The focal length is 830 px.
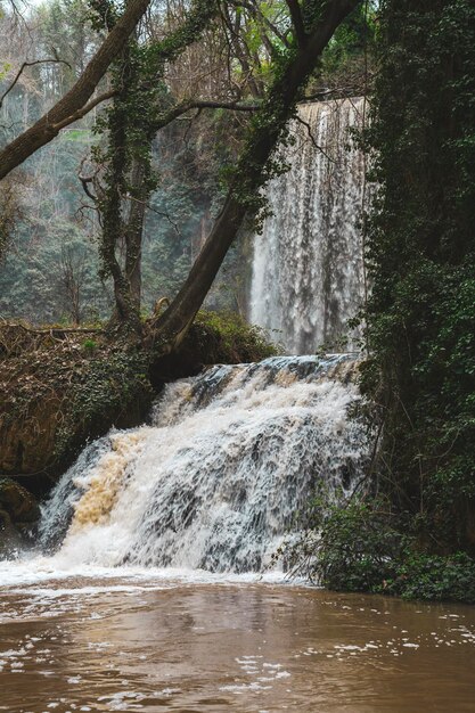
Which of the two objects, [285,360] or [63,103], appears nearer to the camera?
[63,103]

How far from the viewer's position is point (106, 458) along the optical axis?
12492 mm

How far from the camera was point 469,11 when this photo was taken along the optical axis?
350 inches

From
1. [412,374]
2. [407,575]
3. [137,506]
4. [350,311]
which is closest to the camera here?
[407,575]

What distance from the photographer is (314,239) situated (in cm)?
2242

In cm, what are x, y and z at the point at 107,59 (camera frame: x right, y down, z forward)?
(-117, -268, 749)

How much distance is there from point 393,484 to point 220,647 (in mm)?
4321

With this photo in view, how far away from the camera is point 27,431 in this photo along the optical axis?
13.4m

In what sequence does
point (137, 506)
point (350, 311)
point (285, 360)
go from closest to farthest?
point (137, 506), point (285, 360), point (350, 311)

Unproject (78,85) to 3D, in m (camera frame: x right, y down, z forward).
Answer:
(-1.38, -2.35, 7.21)

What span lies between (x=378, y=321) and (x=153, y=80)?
7.84m

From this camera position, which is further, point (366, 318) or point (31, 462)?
point (31, 462)

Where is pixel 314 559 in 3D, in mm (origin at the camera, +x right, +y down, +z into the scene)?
(771, 2024, 8266)

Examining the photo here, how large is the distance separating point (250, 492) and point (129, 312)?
6186 mm

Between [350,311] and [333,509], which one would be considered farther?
[350,311]

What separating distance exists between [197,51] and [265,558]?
1335 centimetres

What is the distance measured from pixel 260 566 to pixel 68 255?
27.5m

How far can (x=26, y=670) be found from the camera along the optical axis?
4082mm

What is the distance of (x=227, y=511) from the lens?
966cm

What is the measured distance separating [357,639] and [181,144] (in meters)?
27.6

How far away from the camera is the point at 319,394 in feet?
36.4

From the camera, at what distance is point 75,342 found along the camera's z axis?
15.1 m

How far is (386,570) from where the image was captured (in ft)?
23.9
